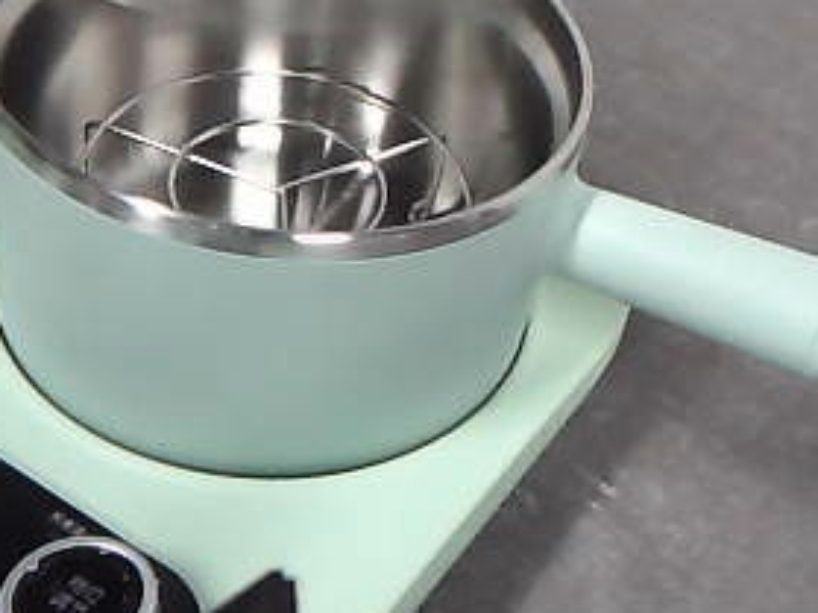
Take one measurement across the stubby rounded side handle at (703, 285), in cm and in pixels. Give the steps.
Physical size ≈ 2.7 cm
Edges: (691, 325), (723, 228)
Apparent size = √((723 - 691)² + (325 - 228)²) = 102 px
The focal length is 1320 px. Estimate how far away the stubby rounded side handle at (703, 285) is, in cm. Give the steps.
Distance from the camera = focal length × physical size / apparent size = 1320 × 2.7 / 102 = 34.9 cm
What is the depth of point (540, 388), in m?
0.386
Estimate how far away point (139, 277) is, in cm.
29.8
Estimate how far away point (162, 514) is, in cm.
32.9
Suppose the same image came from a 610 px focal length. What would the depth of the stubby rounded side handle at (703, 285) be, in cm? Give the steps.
Distance from the camera = focal length × physical size / apparent size = 610 × 2.7 / 102 = 16.1 cm
